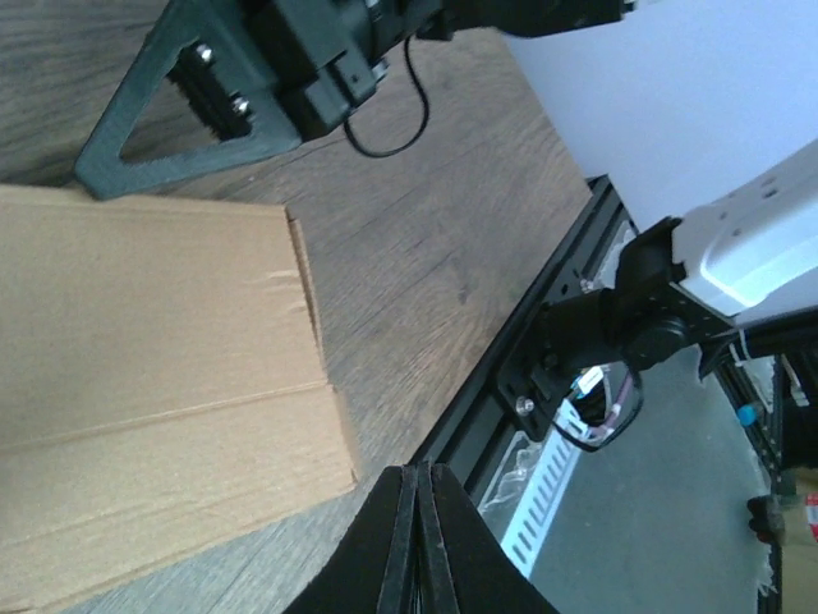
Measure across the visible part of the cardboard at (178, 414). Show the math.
Actual span ≈ 13.9 cm
Endpoints: (178, 200), (178, 559)
Span in pixels = 559 − 200 = 359 px
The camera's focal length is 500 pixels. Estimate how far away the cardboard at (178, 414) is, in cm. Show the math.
Depth = focal length × actual span / span in pixels = 500 × 13.9 / 359 = 19.4 cm
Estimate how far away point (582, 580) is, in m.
0.400
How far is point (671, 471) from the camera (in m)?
0.556
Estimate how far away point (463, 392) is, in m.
0.375
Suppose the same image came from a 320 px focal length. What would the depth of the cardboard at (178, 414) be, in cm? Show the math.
Depth = focal length × actual span / span in pixels = 320 × 13.9 / 359 = 12.4 cm
